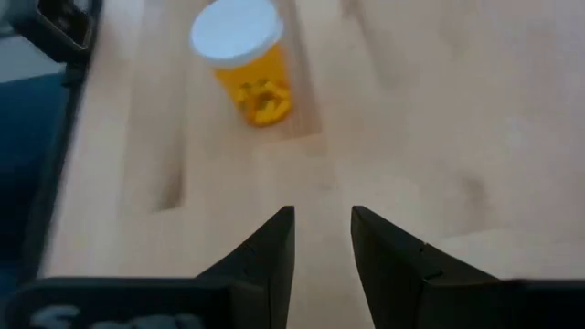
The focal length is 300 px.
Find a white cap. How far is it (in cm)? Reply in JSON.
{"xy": [236, 30], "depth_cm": 15.1}
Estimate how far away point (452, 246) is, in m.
0.150
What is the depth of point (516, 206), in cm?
15.3
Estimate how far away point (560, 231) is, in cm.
14.5
